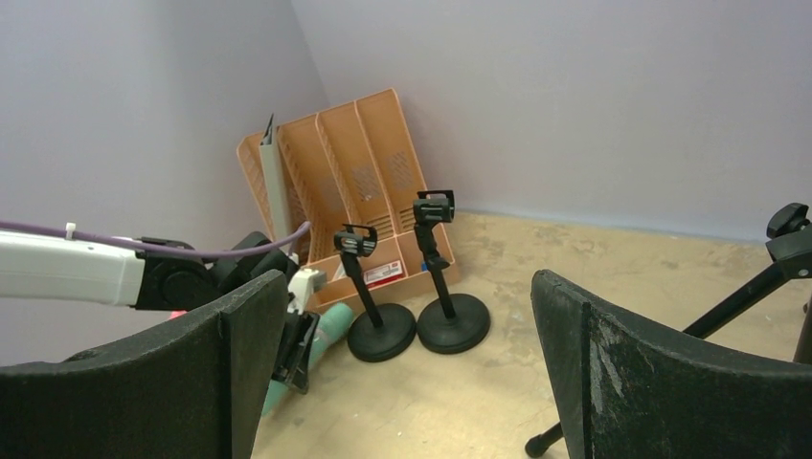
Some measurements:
Determine the left-right offset of the small knob from the fingertips. Give it in meters. Roughly is fine.
Maybe 0.24 m right.
Lateral offset direction of the black metal tripod pole at <768, 281> relative to the TCP: left or right?
Confirmed: right.
Estimate how much forward motion is left before the fingertips draw level with the small knob. Give it in meters. Roughly is fine.
0.09 m from the fingertips.
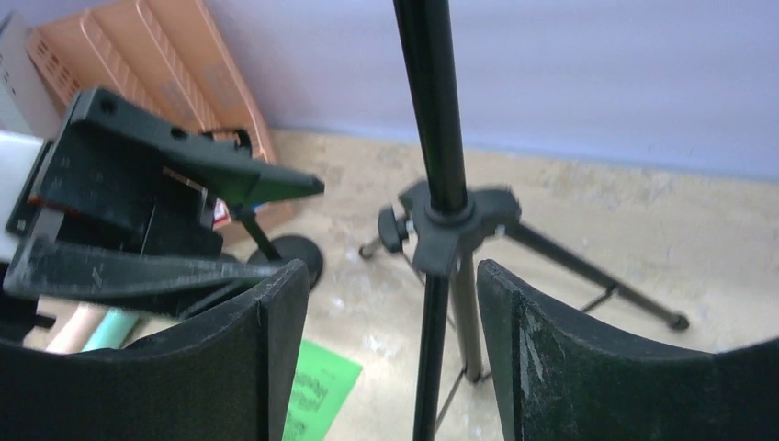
Determine the left-right offset of the tripod from the fingertips. Give it in meters. Roughly is fine.
Maybe 0.03 m right.
Estimate how much forward motion is left before the fingertips draw level with the tripod. Give it in meters. Roughly is fine.
0.05 m from the fingertips.
